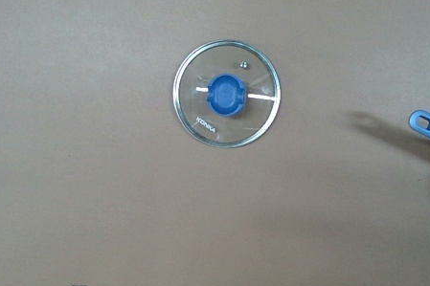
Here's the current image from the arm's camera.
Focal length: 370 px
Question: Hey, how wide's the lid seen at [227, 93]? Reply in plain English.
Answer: The lid seen at [227, 93] is approximately 172 millimeters in width.

